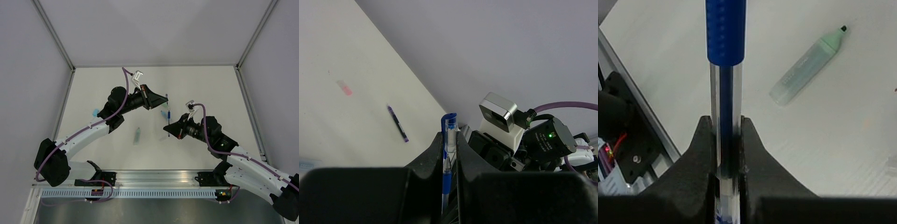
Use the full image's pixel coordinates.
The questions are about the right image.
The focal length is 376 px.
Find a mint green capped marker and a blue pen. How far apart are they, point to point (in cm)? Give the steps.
Mint green capped marker: pixel (809, 66), depth: about 37.8 cm
Blue pen: pixel (724, 7), depth: about 9.0 cm
Difference across the image: about 7.9 cm
Depth difference = 37.8 - 9.0 = 28.8 cm
Distance = sqrt(difference across the image^2 + depth difference^2) = sqrt(7.9^2 + 28.8^2) = 29.9 cm
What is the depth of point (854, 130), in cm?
33.2
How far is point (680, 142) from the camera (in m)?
0.466
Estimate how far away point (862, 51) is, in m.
0.356
